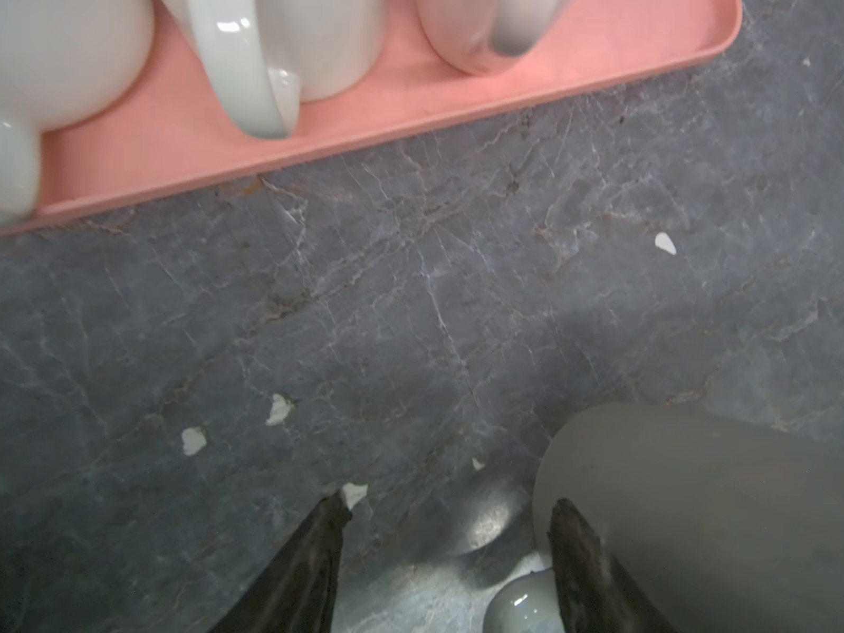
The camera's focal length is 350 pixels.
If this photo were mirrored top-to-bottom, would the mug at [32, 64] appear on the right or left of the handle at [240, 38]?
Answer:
left
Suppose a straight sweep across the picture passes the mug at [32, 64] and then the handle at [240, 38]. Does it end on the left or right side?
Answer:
right
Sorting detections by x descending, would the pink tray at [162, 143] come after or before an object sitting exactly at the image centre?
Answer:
after
